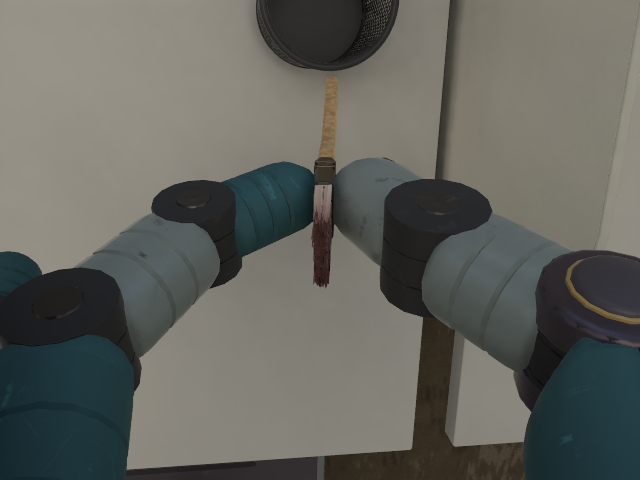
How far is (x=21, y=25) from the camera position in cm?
39.4

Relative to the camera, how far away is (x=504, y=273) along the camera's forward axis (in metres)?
0.141

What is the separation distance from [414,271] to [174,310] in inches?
2.68

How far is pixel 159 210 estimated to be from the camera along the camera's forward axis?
0.169 metres

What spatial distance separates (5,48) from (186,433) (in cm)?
34.3

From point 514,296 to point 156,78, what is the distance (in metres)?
0.352

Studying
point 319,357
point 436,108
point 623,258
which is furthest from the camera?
point 319,357

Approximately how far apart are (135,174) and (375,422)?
310mm

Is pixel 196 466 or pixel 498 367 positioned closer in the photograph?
pixel 498 367

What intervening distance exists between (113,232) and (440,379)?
111.9 centimetres

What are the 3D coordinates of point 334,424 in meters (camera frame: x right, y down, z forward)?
(0.013, 0.172, 0.525)

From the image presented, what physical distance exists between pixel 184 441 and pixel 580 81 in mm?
427

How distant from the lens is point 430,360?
4.530ft

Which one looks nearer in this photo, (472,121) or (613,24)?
(613,24)

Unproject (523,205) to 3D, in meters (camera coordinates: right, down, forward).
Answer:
(0.123, -0.021, 0.341)

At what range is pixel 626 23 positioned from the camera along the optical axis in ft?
0.813

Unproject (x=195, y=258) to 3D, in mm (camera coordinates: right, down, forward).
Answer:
(-35, 5, 159)

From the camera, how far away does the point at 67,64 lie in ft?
1.330

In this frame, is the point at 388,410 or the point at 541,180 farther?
the point at 388,410

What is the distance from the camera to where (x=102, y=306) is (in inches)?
5.17

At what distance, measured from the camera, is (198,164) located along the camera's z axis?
1.439 feet

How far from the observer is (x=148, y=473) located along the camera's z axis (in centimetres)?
104.1

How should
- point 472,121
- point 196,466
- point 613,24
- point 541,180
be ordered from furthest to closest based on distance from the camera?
point 196,466 > point 472,121 > point 541,180 > point 613,24
